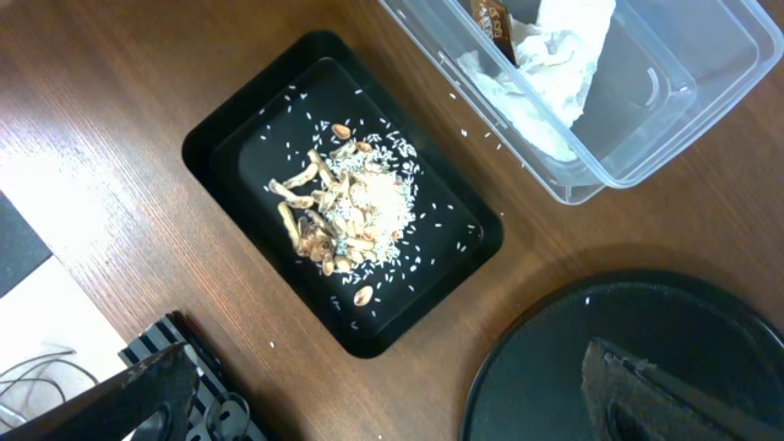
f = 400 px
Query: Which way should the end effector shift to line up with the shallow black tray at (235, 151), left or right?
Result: Left
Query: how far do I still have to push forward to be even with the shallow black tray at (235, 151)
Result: 13 in
